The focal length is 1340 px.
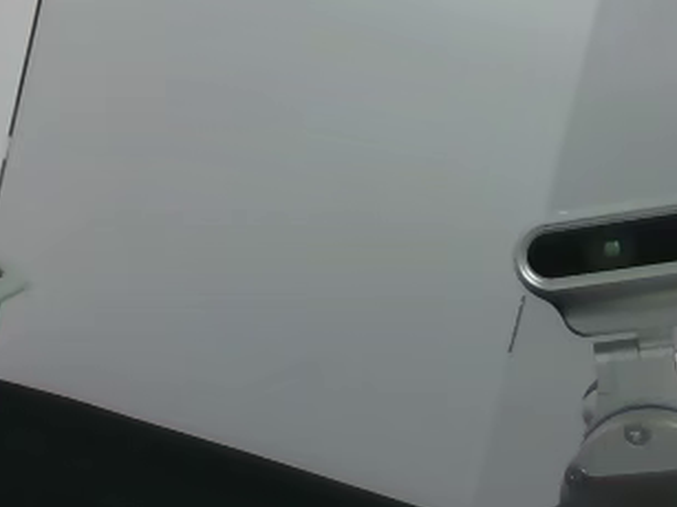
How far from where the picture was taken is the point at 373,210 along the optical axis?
0.96 m

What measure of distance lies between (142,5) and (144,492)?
1.111ft

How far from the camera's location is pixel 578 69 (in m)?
0.93

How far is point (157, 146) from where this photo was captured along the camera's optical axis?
3.149 ft

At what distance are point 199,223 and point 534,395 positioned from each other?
268 millimetres

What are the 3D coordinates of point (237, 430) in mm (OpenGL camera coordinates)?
(-74, -129, -987)

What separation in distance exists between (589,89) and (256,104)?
0.23 metres

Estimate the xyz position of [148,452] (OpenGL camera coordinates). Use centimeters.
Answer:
(-13.4, -14.1, -95.7)

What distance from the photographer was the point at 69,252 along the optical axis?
975 millimetres

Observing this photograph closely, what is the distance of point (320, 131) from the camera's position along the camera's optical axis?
3.119 ft

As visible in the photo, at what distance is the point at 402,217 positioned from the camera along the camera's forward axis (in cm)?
95.5

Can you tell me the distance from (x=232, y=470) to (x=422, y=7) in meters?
0.35

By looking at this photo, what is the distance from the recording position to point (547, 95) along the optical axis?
936 millimetres

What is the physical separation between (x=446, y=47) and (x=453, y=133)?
0.06 metres

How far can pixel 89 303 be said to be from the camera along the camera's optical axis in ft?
3.22

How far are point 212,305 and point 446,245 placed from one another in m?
0.17

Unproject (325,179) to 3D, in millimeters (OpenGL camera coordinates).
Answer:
(-9, 53, -955)

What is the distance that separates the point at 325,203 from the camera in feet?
3.14
